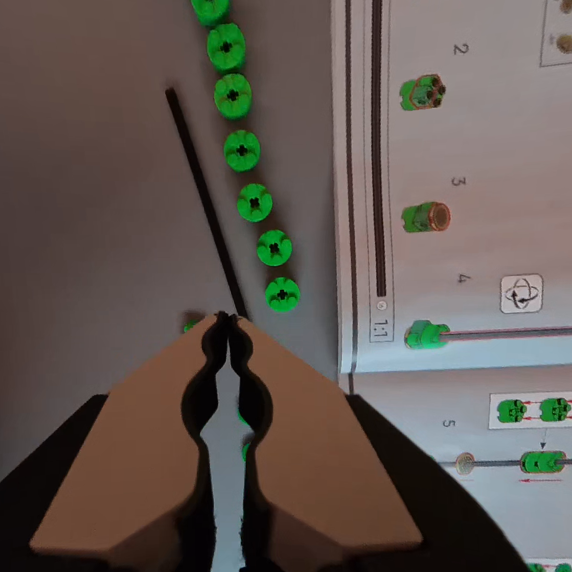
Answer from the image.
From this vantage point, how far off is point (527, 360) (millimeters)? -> Estimated at 203 mm.
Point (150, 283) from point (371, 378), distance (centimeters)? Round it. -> Around 12 cm, point to point.
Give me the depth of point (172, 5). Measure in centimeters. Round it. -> 20 cm, roughly.
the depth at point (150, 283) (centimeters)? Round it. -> The camera is 20 cm from point (150, 283).
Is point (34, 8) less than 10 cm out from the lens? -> No.
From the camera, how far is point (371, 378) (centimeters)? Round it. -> Approximately 21 cm.
